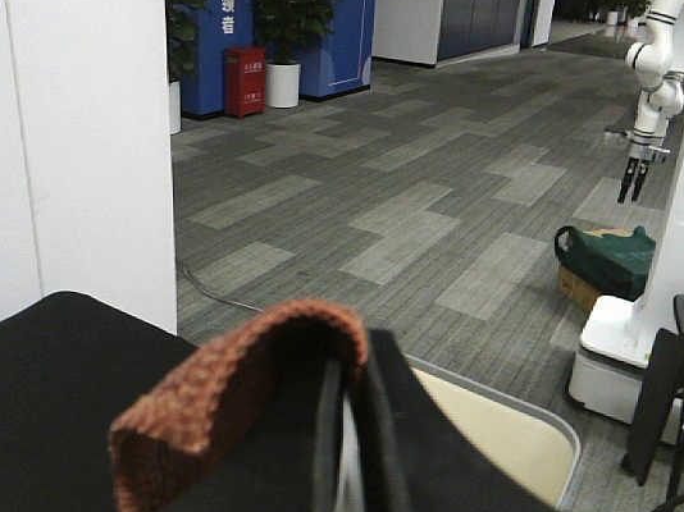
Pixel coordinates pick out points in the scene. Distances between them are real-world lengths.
The Euclidean distance from the spot at pixel x=63, y=378 to the spot at pixel x=249, y=273 measures 188 centimeters.
The camera sees the spot at pixel x=92, y=225 at a depth of 137 centimeters.
Of the spot at pixel x=249, y=273 and the spot at pixel x=63, y=378, the camera is closer to the spot at pixel x=63, y=378.
By my estimate, the spot at pixel x=37, y=204 is 122 centimeters from the camera.
From where the picture was taken, the spot at pixel x=33, y=49 is about 112 centimeters away.
The spot at pixel x=548, y=118 and the spot at pixel x=37, y=204 sit about 533 centimeters from each other.
Comparing how far the spot at pixel x=548, y=118 and the spot at pixel x=352, y=429 are from the camera, the nearer is the spot at pixel x=352, y=429.
